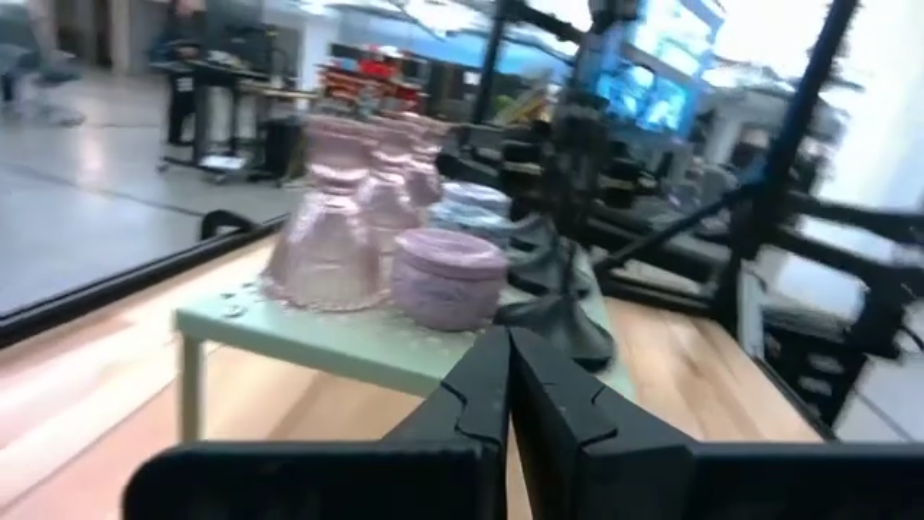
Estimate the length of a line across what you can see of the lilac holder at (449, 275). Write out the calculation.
Physical size ≈ 6.1 cm
Opposite edges: (392, 272), (503, 288)
Size in the image = √((503 - 392)² + (288 - 272)²) = 112 px
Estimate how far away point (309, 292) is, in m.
0.238
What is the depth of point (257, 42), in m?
3.674
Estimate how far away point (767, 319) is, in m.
0.768
